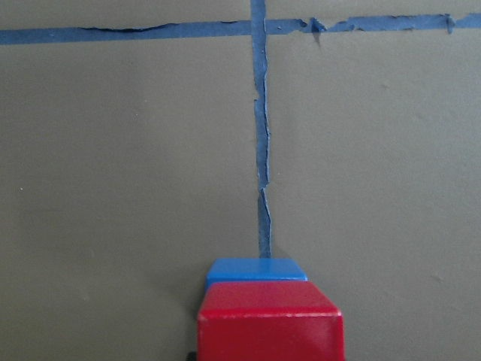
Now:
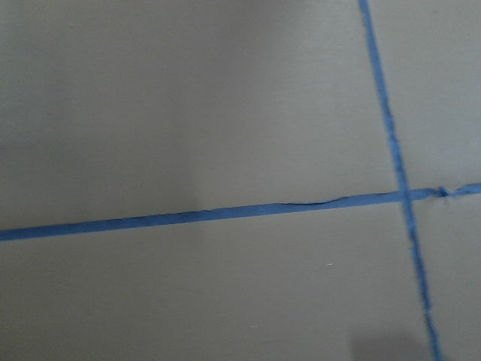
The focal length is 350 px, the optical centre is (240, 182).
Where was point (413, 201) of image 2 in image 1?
[271, 36]
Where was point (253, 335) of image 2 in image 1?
[25, 201]
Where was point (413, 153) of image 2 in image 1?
out of view
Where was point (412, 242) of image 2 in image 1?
[261, 92]
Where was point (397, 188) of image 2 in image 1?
[249, 16]
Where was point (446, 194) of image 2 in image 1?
[320, 29]
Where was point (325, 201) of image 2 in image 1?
[142, 28]
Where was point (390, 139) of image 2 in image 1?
out of view
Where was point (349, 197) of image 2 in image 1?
[178, 24]
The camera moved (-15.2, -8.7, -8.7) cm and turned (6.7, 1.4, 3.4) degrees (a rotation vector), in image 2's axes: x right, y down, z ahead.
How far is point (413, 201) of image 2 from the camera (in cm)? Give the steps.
In image 1: (271, 36)
Lens distortion: small
Without the rotation = (271, 36) rotated by (-6.7, -1.4, -3.4) degrees = (254, 81)
Parallax in x = 254 - 413 = -159 px
Pixels from centre = 254 - 240 = 14 px
Depth = (focal length * move right - pixels from centre * move ahead) / parallax = (350 * (-15.2) - 14 * (-8.7)) / (-159) = (-5320 - (-121.8)) / (-159) = -5198.2 / (-159) = 32.7 cm
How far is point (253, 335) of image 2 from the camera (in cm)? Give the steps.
In image 1: (25, 201)
Lens distortion: small
Without the rotation = (25, 201) rotated by (-6.7, -1.4, -3.4) degrees = (12, 257)
Parallax in x = 12 - 253 = -241 px
Pixels from centre = 12 - 240 = -228 px
Depth = (focal length * move right - pixels from centre * move ahead) / parallax = (350 * (-15.2) - (-228) * (-8.7)) / (-241) = (-5320 - 1983.6) / (-241) = -7303.6 / (-241) = 30.3 cm
